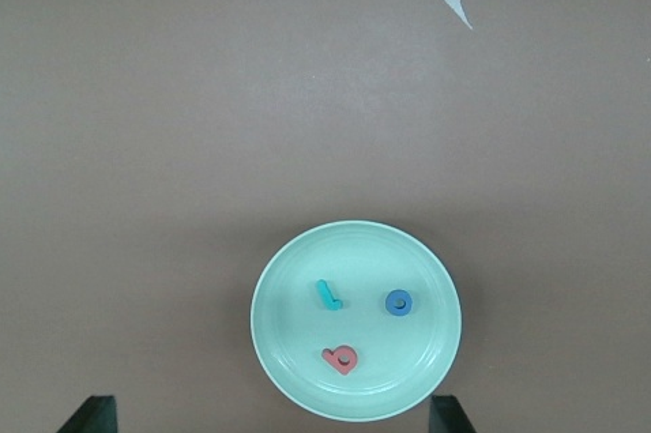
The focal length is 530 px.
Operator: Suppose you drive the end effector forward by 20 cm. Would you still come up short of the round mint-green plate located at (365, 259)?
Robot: yep
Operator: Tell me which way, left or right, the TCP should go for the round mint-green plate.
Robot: right
